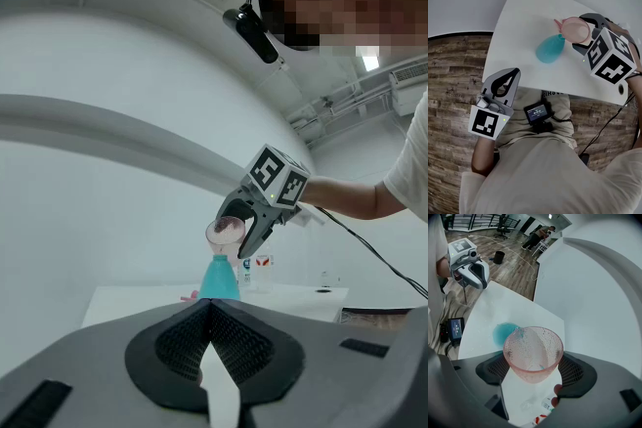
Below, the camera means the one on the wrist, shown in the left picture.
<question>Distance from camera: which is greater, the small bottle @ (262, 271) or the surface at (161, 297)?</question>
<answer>the small bottle @ (262, 271)</answer>
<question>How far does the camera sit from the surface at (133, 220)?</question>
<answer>about 0.652 m</answer>
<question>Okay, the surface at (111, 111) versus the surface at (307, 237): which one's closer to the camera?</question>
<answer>the surface at (111, 111)</answer>
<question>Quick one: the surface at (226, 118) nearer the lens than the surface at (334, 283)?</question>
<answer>yes</answer>
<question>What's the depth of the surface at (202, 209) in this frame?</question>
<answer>about 0.918 m</answer>
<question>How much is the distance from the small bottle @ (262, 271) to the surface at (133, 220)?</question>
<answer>about 0.618 m</answer>
